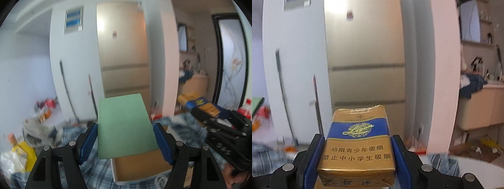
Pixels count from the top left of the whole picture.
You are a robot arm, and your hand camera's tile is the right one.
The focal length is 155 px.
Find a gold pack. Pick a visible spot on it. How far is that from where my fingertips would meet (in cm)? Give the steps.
Where the fingertips would meet: at (356, 140), depth ≈ 12.9 cm
Gold pack: at (357, 150), depth ≈ 10.3 cm
Ahead = object depth − fingertip depth = 10.3 − 12.9 = -2.6 cm
Right of the fingertips ≈ 0.1 cm
Down from the fingertips ≈ 0.0 cm
Straight-line distance = √(ahead² + right² + down²) = √((-2.6)² + 0.1² + 0.0²) = 2.6 cm
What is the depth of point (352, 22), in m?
0.938
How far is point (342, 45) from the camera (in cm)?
98.4
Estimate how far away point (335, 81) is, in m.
1.052
